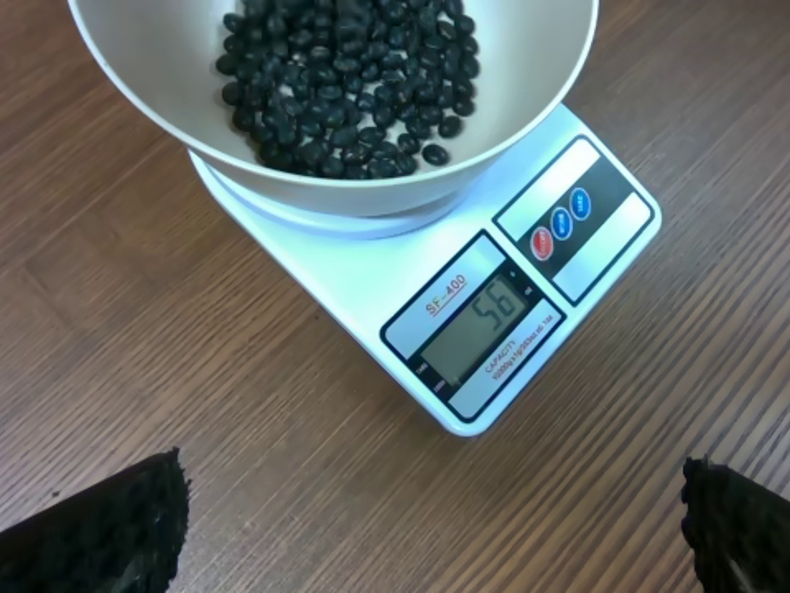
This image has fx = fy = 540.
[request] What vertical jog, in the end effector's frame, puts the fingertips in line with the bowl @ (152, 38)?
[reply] Up by 7.2 cm.
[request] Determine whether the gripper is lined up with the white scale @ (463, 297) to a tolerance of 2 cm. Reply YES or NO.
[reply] NO.
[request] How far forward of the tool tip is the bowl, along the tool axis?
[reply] 14.1 cm.
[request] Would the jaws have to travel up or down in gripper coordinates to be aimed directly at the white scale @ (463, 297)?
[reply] Down.
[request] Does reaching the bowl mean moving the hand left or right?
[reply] Left.
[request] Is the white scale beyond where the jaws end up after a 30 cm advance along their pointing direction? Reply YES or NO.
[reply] NO.
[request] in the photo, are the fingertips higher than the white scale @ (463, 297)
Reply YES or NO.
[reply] NO.
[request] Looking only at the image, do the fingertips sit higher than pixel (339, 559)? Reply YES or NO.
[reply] YES.
